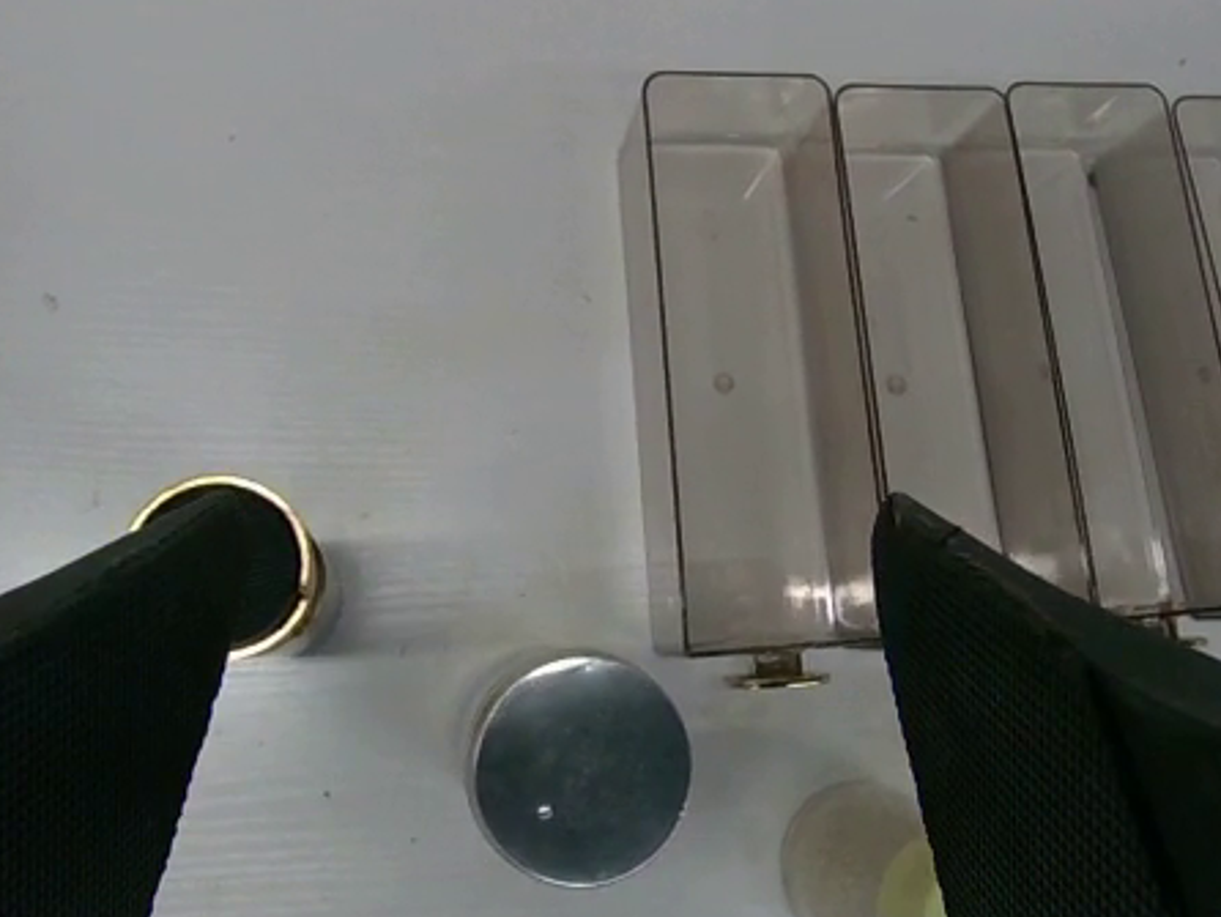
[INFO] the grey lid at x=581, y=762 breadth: 5.5 centimeters
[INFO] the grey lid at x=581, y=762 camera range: 27.1 centimeters
